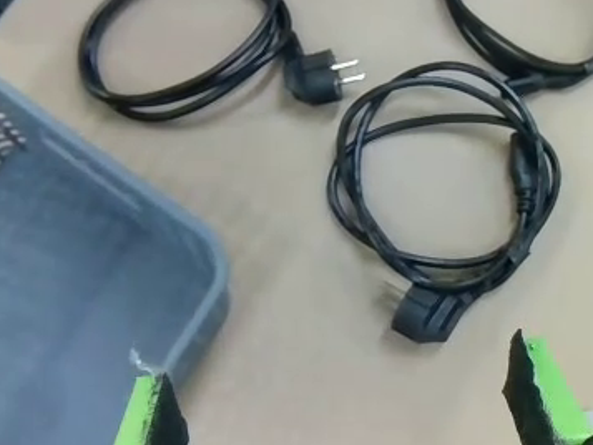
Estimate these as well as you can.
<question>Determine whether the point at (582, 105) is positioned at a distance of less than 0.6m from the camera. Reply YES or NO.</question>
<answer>YES.</answer>
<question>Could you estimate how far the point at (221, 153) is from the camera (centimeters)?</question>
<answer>Somewhere near 41.9cm.</answer>
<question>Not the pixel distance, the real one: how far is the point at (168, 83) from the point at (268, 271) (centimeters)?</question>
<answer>Close to 15.7cm.</answer>
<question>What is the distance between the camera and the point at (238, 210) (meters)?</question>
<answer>Looks like 0.409m.</answer>
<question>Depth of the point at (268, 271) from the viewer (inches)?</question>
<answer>The camera is 15.7in from the point at (268, 271).</answer>
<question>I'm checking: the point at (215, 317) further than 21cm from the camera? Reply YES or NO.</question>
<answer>YES.</answer>
